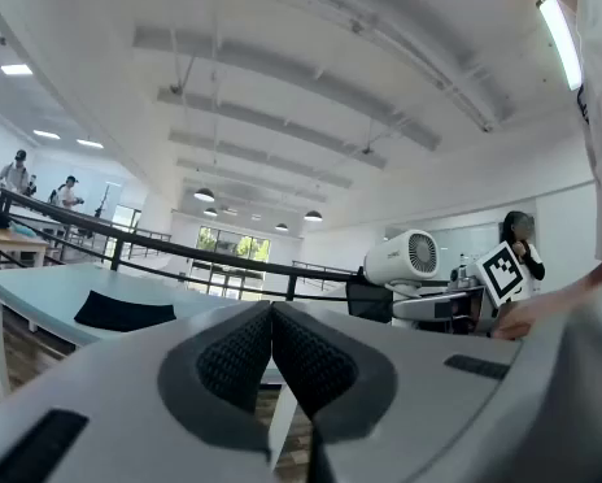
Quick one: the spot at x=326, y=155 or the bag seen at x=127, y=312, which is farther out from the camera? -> the spot at x=326, y=155
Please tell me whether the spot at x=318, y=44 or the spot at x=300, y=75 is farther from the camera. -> the spot at x=300, y=75
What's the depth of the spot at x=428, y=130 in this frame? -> approximately 3.29 meters
